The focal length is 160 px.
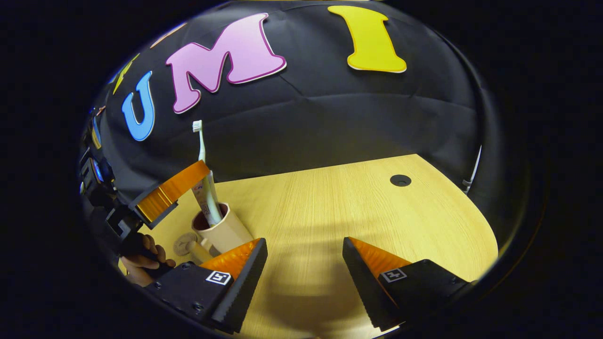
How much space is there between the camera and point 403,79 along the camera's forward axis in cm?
25.5

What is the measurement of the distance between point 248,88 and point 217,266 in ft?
1.28

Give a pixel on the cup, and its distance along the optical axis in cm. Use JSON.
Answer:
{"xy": [221, 231], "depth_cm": 16.9}

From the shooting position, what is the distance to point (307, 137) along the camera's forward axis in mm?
395

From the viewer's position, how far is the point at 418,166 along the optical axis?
32.2cm

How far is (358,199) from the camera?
0.917 feet

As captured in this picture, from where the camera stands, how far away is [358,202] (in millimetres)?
273

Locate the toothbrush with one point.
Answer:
(201,141)

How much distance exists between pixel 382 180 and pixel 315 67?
339 millimetres

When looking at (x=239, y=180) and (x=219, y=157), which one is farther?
(x=239, y=180)

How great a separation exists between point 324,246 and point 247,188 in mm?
329

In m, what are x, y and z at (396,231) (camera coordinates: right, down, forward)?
(0.145, 0.101, 0.183)

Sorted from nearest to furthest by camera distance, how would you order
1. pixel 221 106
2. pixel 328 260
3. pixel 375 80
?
pixel 328 260 < pixel 375 80 < pixel 221 106

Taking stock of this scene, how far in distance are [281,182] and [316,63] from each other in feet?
1.23

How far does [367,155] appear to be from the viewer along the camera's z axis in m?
0.42

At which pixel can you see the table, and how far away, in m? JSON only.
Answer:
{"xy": [330, 212], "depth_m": 0.270}

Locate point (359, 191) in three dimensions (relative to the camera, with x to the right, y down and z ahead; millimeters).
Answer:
(122, 43, 304)

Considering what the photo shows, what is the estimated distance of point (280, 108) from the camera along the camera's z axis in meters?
0.34

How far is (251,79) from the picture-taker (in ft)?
0.93

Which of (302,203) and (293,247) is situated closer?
(293,247)
